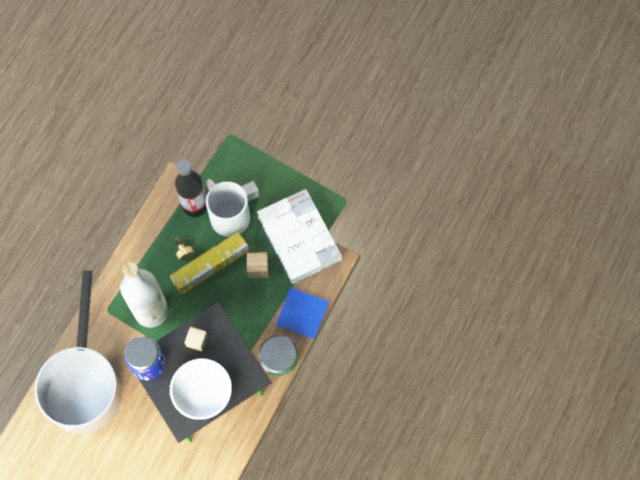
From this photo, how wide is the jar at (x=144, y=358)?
Around 0.07 m, I'd say.
